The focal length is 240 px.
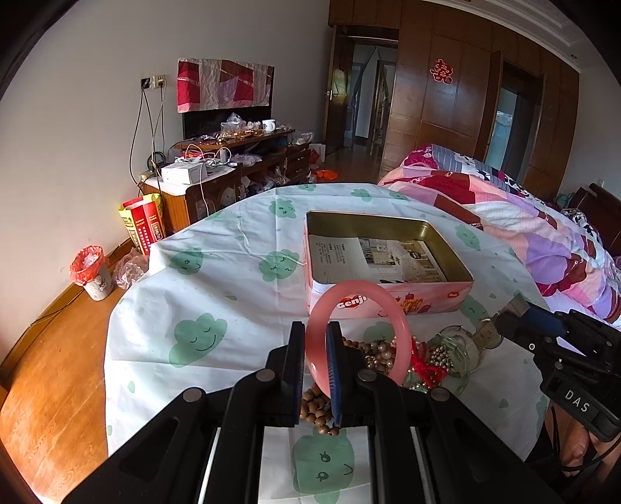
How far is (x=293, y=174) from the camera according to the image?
6.373 feet

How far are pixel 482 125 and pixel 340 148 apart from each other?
2.341 m

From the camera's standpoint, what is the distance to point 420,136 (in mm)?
2467

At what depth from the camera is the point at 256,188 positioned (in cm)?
161.1

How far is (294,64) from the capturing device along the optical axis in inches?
69.74

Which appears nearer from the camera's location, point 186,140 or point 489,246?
point 489,246

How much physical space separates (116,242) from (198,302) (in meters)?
1.375

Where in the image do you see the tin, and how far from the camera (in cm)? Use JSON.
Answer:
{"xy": [429, 300], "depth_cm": 23.7}

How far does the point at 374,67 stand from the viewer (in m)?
3.378

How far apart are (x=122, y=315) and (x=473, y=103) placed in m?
3.382

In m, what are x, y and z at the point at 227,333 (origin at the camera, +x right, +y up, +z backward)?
(-0.077, -0.060, -0.201)

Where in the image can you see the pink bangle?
(359, 337)

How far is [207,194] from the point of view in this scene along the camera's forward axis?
3.692 ft

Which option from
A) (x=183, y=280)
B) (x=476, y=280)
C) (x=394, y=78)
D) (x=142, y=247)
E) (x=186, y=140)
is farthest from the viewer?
(x=394, y=78)

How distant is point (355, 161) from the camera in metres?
3.253

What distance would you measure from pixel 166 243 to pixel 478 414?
42.8 cm

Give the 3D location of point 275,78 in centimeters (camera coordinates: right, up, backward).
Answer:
(-34.5, 172.7, -166.7)

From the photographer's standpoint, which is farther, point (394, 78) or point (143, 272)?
point (394, 78)

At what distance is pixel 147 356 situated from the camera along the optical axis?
0.165 meters
